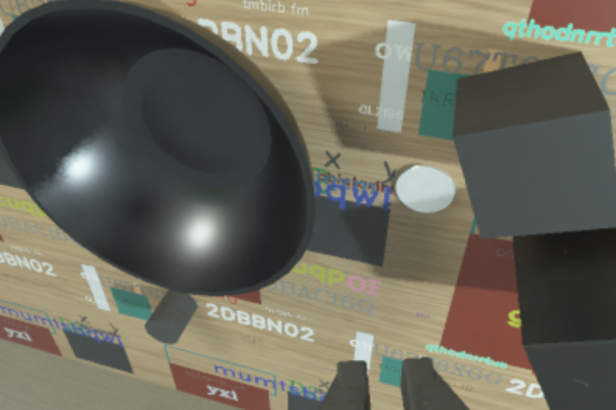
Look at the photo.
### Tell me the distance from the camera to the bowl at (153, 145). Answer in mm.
221

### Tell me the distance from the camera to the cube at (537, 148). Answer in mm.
132

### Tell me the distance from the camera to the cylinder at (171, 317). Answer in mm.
275

